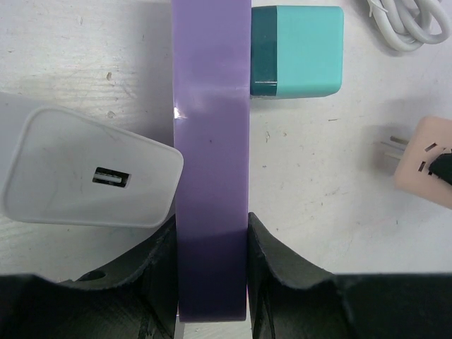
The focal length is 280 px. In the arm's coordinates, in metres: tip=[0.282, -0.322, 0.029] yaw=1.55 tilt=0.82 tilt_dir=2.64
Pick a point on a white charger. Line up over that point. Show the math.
White charger: at (80, 171)
Going straight down, the gripper lands at: (215, 217)
Error right in the picture ≈ -0.062 m
Error up in the picture ≈ 0.034 m
Picture right, in the arm's axes = (cos(yaw), sin(yaw)) = (cos(1.55), sin(1.55)) = (0.021, 1.000)
Picture up, in the arm's axes = (-sin(yaw), cos(yaw)) = (-1.000, 0.021)
Move = error right × picture right + error up × picture up = -0.062 × (0.021, 1.000) + 0.034 × (-1.000, 0.021) = (-0.035, -0.061) m
Goal = tip + move = (0.282, -0.322) + (-0.035, -0.061) = (0.247, -0.383) m
Distance to move = √((-0.035)² + (-0.061)²) = 0.070 m
Lined up already (within 0.02 m)? 0.070 ≥ 0.02, so no
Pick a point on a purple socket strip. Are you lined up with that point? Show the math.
Purple socket strip: at (210, 28)
Going straight down, the gripper lands at: (215, 217)
Error right in the picture ≈ -0.015 m
Error up in the picture ≈ 0.085 m
Picture right, in the arm's axes = (cos(yaw), sin(yaw)) = (cos(1.55), sin(1.55)) = (0.021, 1.000)
Picture up, in the arm's axes = (-sin(yaw), cos(yaw)) = (-1.000, 0.021)
Move = error right × picture right + error up × picture up = -0.015 × (0.021, 1.000) + 0.085 × (-1.000, 0.021) = (-0.085, -0.013) m
Goal = tip + move = (0.282, -0.322) + (-0.085, -0.013) = (0.197, -0.335) m
Distance to move = √((-0.085)² + (-0.013)²) = 0.086 m
Lined up (within 0.02 m)? 0.086 ≥ 0.02, so no
